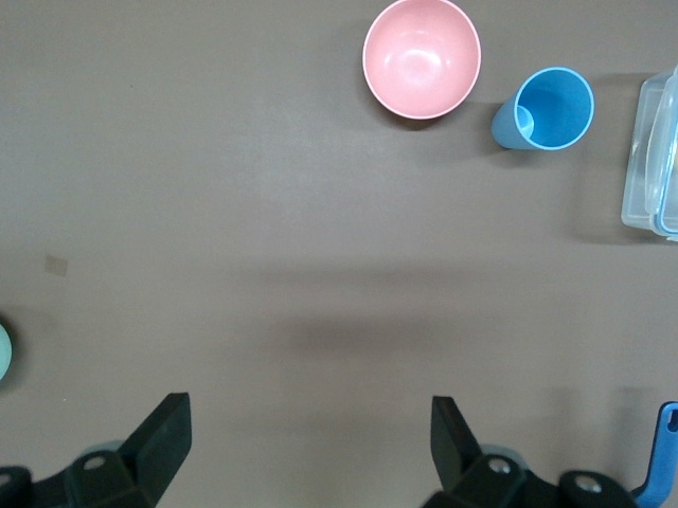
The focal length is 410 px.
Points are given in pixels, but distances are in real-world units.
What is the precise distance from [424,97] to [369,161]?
10.3 cm

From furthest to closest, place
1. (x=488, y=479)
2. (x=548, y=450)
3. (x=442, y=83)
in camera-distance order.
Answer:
1. (x=548, y=450)
2. (x=442, y=83)
3. (x=488, y=479)

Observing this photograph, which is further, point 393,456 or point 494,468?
point 393,456

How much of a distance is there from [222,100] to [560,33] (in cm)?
43.7

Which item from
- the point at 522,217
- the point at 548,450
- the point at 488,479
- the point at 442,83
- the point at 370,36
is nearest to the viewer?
the point at 488,479

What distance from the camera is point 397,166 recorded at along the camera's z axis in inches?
21.05

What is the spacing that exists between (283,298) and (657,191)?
1.559ft

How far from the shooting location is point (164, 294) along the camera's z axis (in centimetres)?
55.9

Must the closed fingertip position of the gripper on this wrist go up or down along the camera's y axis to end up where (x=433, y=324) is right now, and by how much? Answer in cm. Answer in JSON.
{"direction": "down", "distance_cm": 3.5}

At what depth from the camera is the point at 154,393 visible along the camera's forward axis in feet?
1.90

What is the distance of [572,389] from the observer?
57.5cm

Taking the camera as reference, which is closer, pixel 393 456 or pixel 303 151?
pixel 303 151

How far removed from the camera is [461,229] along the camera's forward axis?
21.47 inches

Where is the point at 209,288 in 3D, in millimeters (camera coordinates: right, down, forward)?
(-180, 44, 557)

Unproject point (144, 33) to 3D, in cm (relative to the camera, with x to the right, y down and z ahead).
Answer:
(-25.0, -28.2, 51.4)

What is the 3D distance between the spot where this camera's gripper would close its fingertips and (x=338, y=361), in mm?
416

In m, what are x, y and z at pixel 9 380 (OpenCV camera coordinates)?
(-0.472, 0.177, 0.576)

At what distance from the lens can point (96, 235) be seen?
21.59 inches

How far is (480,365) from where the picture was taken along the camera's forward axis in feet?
1.87

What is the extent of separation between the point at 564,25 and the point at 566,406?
0.51 metres

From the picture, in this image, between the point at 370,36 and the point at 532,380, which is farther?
the point at 532,380

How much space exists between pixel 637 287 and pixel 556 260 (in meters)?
0.12

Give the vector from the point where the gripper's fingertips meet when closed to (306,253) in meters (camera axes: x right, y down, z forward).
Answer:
(-0.036, -0.063, 0.386)

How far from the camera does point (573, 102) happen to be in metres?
0.44

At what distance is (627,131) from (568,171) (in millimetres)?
90

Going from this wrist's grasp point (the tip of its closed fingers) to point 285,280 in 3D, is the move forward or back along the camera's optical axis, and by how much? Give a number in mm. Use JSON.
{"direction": "forward", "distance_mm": 391}

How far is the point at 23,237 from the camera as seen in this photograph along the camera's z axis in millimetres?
549
